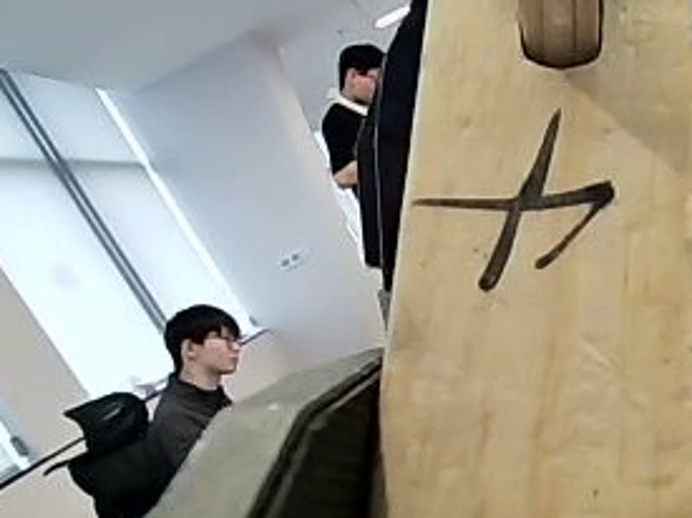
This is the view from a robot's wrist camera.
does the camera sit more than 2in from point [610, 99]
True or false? true
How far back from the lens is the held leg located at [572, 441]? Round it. 8cm
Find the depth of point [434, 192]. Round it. 10cm
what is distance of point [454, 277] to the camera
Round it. 9cm
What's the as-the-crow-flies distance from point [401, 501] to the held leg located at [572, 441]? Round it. 2cm
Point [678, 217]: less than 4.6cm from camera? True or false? false
